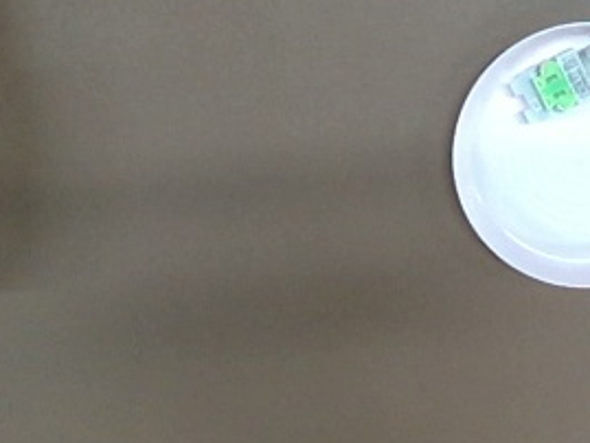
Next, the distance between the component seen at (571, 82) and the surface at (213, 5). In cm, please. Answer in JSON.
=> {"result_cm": 25.6}
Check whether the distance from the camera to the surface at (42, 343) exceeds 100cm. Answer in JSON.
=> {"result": false}
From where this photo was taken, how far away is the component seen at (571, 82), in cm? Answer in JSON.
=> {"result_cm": 53.6}
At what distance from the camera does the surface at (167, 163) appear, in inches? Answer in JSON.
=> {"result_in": 25.3}
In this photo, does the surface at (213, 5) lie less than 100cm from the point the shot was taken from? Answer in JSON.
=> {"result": true}
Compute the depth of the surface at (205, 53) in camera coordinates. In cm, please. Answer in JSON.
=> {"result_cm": 62.0}
